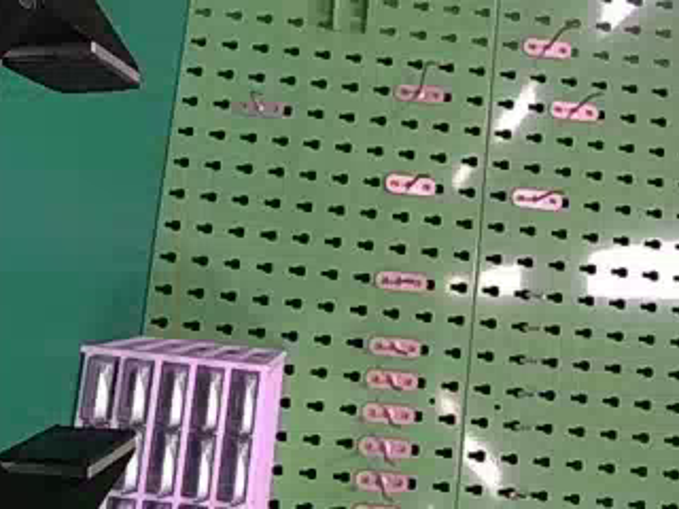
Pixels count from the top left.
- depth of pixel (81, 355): 55.5 centimeters
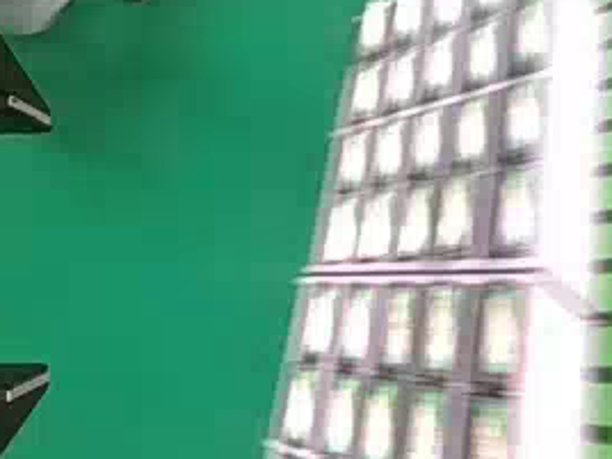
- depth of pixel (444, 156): 45.0 centimeters
